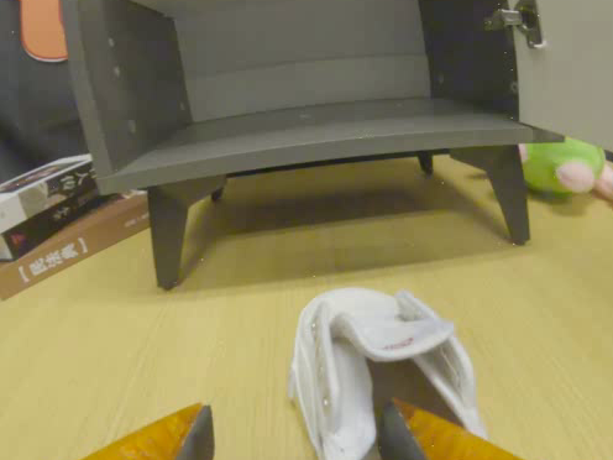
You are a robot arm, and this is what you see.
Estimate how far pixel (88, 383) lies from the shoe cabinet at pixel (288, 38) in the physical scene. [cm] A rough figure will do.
51 cm

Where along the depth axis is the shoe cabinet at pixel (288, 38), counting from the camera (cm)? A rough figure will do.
48 cm

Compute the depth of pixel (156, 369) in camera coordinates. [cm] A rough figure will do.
25 cm

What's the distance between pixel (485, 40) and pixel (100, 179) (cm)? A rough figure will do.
39 cm

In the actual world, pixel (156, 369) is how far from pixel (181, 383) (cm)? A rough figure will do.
3 cm

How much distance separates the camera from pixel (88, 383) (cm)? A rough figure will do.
24 cm

